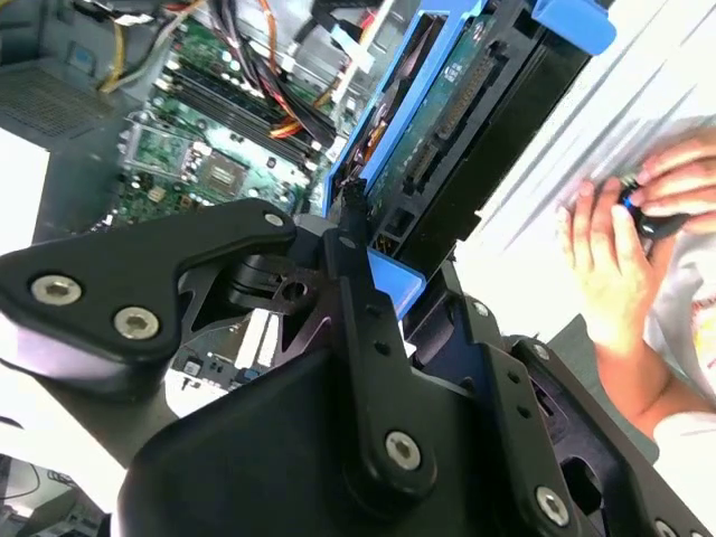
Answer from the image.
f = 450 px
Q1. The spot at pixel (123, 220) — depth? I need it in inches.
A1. That's 19.1 in.

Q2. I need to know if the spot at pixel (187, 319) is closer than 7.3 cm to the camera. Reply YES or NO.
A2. NO

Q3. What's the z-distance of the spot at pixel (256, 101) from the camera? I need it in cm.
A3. Roughly 40.7 cm.

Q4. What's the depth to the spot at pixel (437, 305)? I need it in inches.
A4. I'd estimate 5.1 in.

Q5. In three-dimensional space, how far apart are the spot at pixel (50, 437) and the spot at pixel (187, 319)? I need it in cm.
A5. Roughly 3.5 cm in a straight line.

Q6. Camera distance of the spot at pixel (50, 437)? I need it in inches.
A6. I'd estimate 2.5 in.

